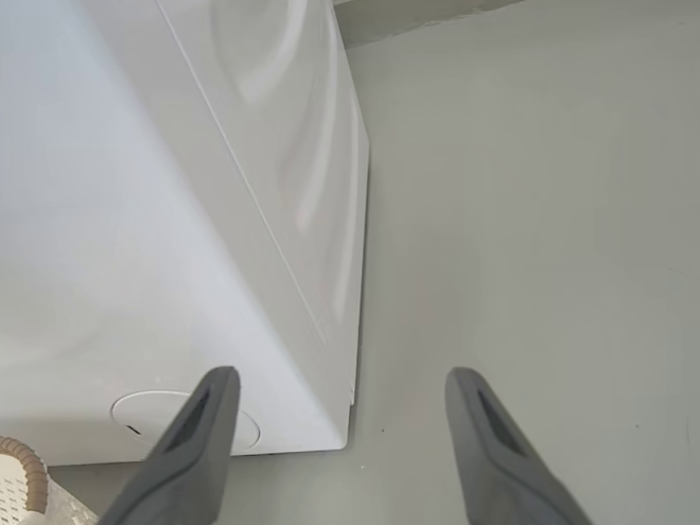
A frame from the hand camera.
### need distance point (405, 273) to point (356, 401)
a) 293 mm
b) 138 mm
b

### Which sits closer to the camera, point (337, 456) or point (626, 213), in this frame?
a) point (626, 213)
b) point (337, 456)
b

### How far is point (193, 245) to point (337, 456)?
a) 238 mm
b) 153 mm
a

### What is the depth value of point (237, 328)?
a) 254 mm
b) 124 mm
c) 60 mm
a

